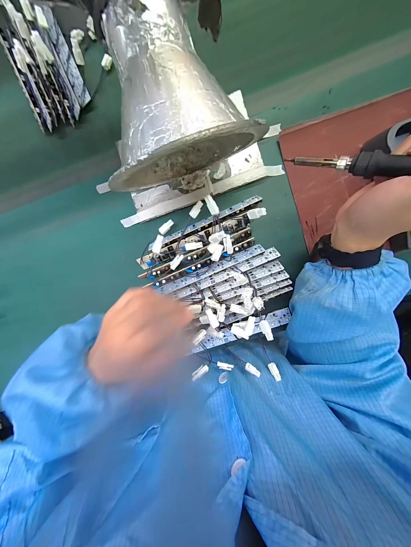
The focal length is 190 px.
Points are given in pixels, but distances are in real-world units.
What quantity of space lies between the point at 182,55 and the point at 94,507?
0.44m

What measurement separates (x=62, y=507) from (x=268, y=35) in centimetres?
74.1

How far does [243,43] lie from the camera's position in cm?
34.1

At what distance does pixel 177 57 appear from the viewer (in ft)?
0.50

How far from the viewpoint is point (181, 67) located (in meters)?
0.15

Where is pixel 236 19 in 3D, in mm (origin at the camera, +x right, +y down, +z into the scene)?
(58, -469, 348)

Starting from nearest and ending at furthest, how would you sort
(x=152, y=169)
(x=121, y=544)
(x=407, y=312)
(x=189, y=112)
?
(x=189, y=112)
(x=121, y=544)
(x=152, y=169)
(x=407, y=312)

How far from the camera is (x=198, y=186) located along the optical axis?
306 mm

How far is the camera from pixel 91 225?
1.237 ft

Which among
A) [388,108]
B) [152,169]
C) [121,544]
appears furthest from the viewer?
[388,108]

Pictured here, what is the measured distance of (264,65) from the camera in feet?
1.07

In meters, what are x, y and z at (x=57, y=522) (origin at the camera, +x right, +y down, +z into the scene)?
(-0.148, 0.249, 0.188)

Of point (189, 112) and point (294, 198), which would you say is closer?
point (189, 112)

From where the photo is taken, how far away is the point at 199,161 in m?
0.27

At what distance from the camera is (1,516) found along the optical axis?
21.7cm

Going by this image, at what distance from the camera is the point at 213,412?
260mm

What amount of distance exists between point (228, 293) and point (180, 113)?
22.6 centimetres

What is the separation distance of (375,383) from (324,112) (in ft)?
1.30

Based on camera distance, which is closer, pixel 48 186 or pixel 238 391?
pixel 238 391

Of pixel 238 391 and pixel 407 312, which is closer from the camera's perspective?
pixel 238 391

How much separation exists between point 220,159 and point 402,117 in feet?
0.94

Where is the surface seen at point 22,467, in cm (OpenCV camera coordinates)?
(-21.8, 23.1, 22.5)

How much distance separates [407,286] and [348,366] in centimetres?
12.6
